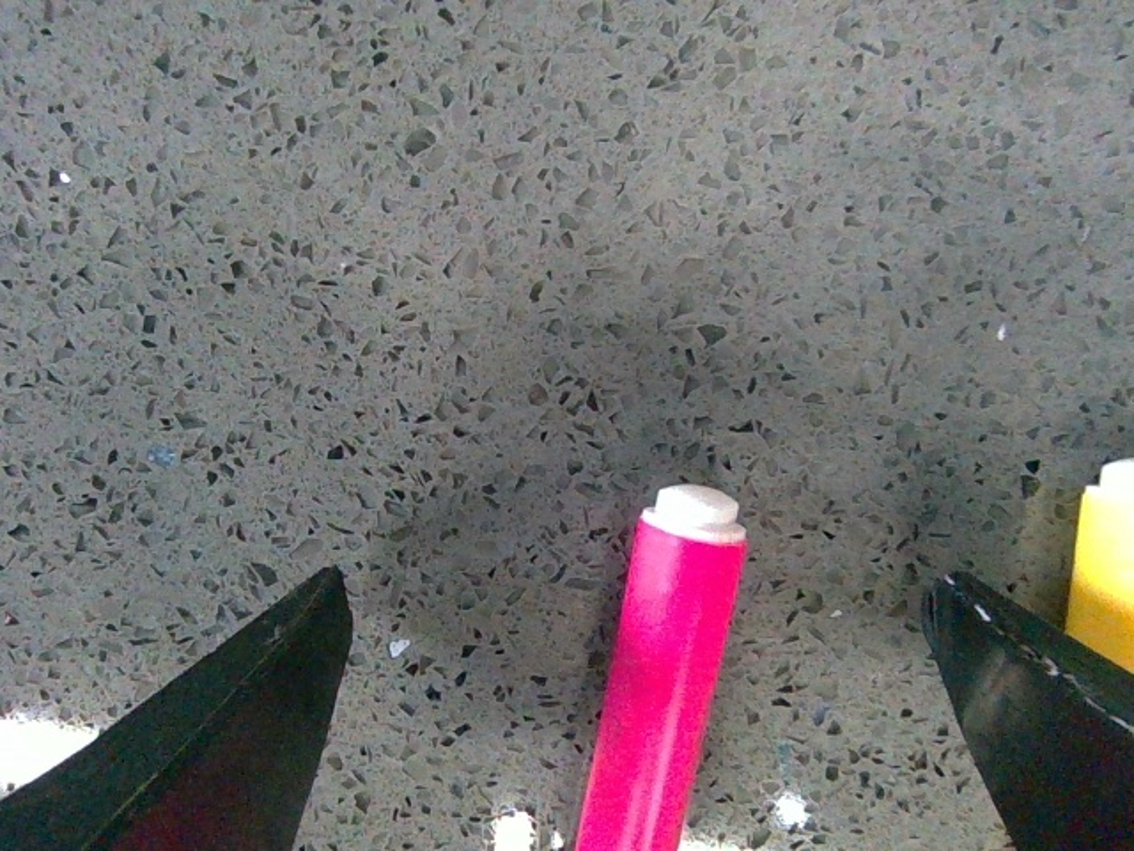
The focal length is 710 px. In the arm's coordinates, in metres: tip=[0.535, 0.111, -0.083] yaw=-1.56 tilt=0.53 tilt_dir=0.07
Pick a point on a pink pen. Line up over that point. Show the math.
Pink pen: at (665, 674)
Spot straight below the gripper: (622, 592)
Error right in the image ~ 0.006 m
Error up in the image ~ -0.011 m
Image right, in the arm's axes = (cos(yaw), sin(yaw)) = (cos(-1.56), sin(-1.56)) = (0.011, -1.000)
Image up, in the arm's axes = (-sin(yaw), cos(yaw)) = (1.000, 0.011)
Move = error right * image right + error up * image up = 0.006 * (0.011, -1.000) + (-0.011) * (1.000, 0.011) = (-0.011, -0.006) m
New position = tip + move = (0.535, 0.111) + (-0.011, -0.006) = (0.524, 0.105) m
Distance to move = sqrt((-0.011)**2 + (-0.006)**2) = 0.013 m
Lined up already (within 0.02 m)? 0.013 < 0.02, so yes
